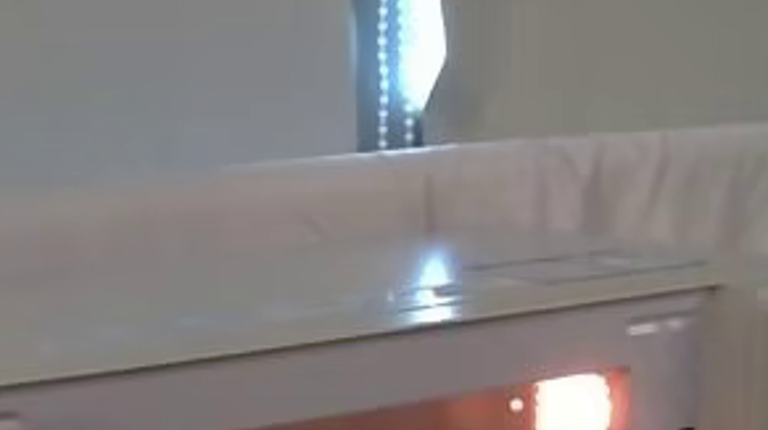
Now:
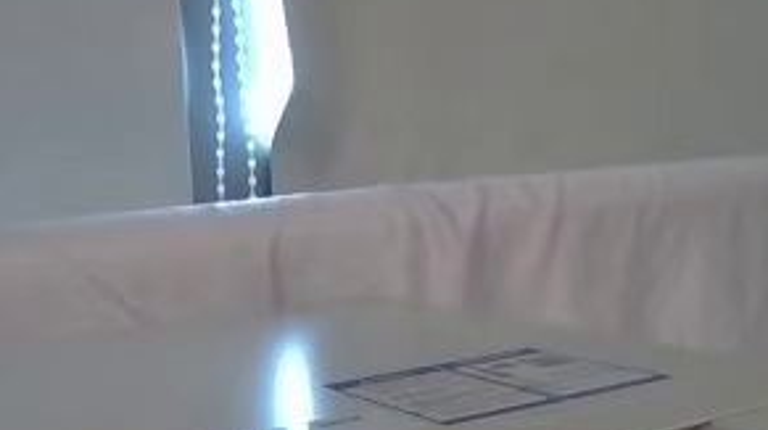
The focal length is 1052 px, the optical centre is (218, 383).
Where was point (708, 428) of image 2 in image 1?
[722, 289]
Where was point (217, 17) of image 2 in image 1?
[384, 0]
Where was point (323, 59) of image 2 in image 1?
[472, 37]
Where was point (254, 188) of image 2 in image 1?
[410, 141]
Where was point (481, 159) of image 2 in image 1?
[608, 120]
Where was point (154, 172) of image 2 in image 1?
[326, 130]
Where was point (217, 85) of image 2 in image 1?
[382, 57]
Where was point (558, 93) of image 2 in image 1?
[680, 61]
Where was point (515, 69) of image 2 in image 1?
[641, 41]
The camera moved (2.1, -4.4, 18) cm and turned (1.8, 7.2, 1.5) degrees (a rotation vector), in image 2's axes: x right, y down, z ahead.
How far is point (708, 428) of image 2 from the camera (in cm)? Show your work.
Match in image 1: (722, 289)
Lens distortion: small
Corrected for the turn = (722, 289) rotated by (-1.8, -7.2, -1.5) degrees = (565, 315)
Disparity in x = 565 − 708 = -143 px
Pixels from centre = 565 − 218 = 347 px
Depth = (focal length × move right − pixels from centre × move ahead) ÷ disparity = (1052 × 2.1 − 347 × 18) ÷ (-143) = (2209.2 − 6246) ÷ (-143) = -4036.8 ÷ (-143) = 28.2 cm
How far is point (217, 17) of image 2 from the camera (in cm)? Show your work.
Match in image 1: (384, 0)
Lens distortion: small
Corrected for the turn = (384, 0) rotated by (-1.8, -7.2, -1.5) degrees = (240, 39)
Disparity in x = 240 − 217 = 23 px
Pixels from centre = 240 − 218 = 22 px
Depth = (focal length × move right − pixels from centre × move ahead) ÷ disparity = (1052 × 2.1 − 22 × 18) ÷ 23 = (2209.2 − 396) ÷ 23 = 1813.2 ÷ 23 = 78.8 cm
